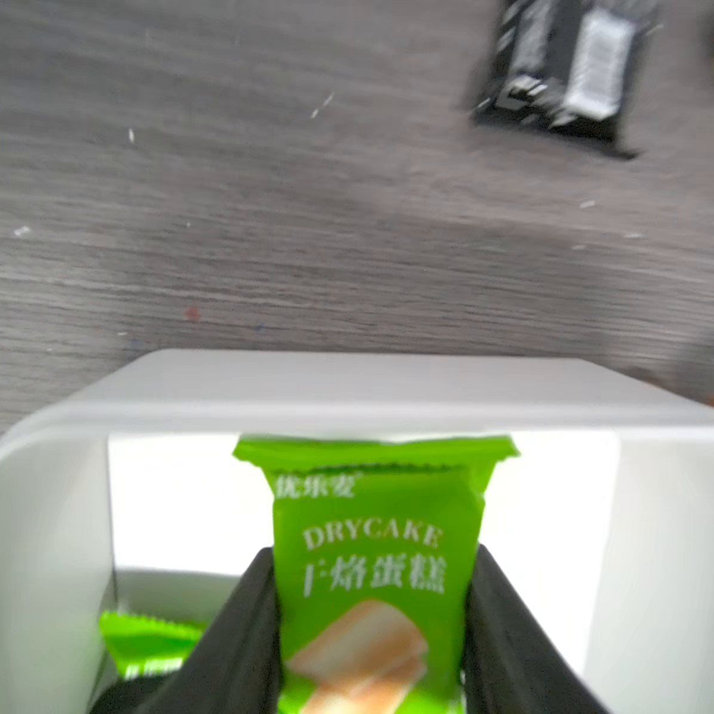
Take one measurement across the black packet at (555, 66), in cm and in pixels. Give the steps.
Physical span ≈ 4.4 cm
Endpoints: (494, 58), (635, 78)
Span in the image = √((635 - 494)² + (78 - 58)²) = 142 px
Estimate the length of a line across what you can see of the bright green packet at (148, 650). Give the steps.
Physical span ≈ 1.7 cm
Endpoints: (146, 675), (153, 618)
Span in the image = √((153 - 146)² + (675 - 618)²) = 57 px
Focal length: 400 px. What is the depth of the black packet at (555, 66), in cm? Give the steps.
Depth = focal length × physical span / span in the image = 400 × 4.4 / 142 = 12.4 cm
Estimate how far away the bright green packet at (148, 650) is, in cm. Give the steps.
Depth = focal length × physical span / span in the image = 400 × 1.7 / 57 = 11.9 cm
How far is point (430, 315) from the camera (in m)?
0.141
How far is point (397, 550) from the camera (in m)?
0.068
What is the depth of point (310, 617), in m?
0.069
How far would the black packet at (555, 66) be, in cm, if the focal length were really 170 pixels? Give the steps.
Depth = focal length × physical span / span in the image = 170 × 4.4 / 142 = 5.3 cm
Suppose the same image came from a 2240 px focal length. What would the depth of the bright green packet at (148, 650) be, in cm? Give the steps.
Depth = focal length × physical span / span in the image = 2240 × 1.7 / 57 = 66.8 cm
